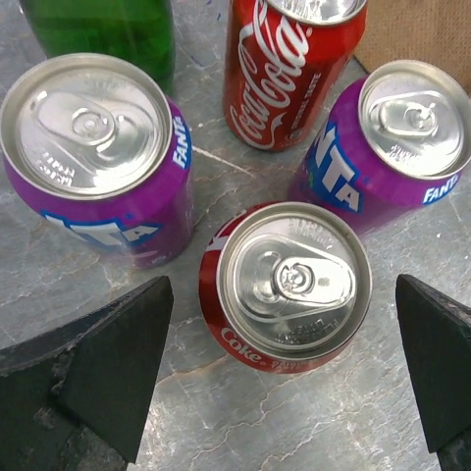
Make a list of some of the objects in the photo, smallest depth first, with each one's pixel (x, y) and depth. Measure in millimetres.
1. red coke can: [285, 287], 131 mm
2. red coke can: [284, 58], 168 mm
3. green glass bottle: [139, 32], 180 mm

